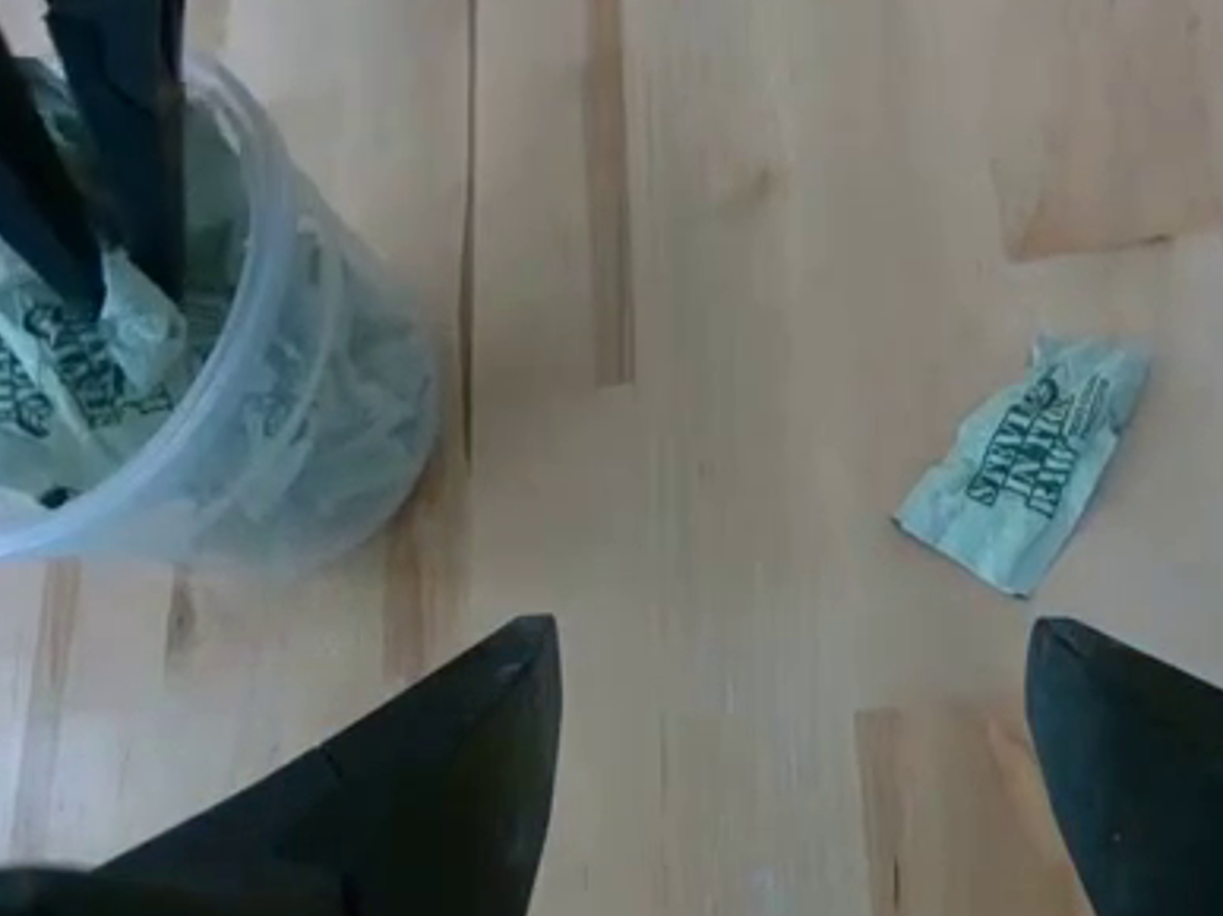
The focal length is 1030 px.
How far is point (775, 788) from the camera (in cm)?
20.7
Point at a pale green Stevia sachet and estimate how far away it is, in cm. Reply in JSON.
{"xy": [993, 506], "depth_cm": 20.6}
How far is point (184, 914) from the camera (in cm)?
4.3
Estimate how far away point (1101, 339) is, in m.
0.212
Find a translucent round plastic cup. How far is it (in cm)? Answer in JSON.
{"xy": [270, 475], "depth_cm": 19.6}
